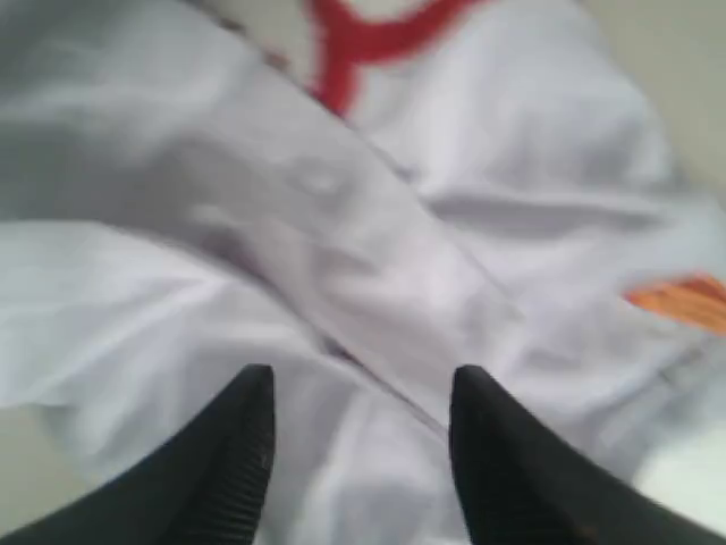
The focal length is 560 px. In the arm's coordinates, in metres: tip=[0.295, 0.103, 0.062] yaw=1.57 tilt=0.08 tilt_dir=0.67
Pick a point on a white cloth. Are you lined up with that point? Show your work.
White cloth: pixel (373, 261)
Spot straight below the gripper: (347, 256)
Gap right in the picture: about 0.009 m
Gap up in the picture: about -0.001 m
Picture right, in the arm's axes = (cos(yaw), sin(yaw)) = (cos(1.57), sin(1.57)) = (0.001, 1.000)
Picture up, in the arm's axes = (-sin(yaw), cos(yaw)) = (-1.000, 0.001)
Move = gap right * picture right + gap up * picture up = 0.009 * (0.001, 1.000) + (-0.001) * (-1.000, 0.001) = (0.001, 0.009) m
New position = tip + move = (0.295, 0.103) + (0.001, 0.009) = (0.296, 0.112) m
Distance to move = sqrt(0.001^2 + 0.009^2) = 0.009 m
Lined up (within 0.02 m)? 0.009 < 0.02, so yes
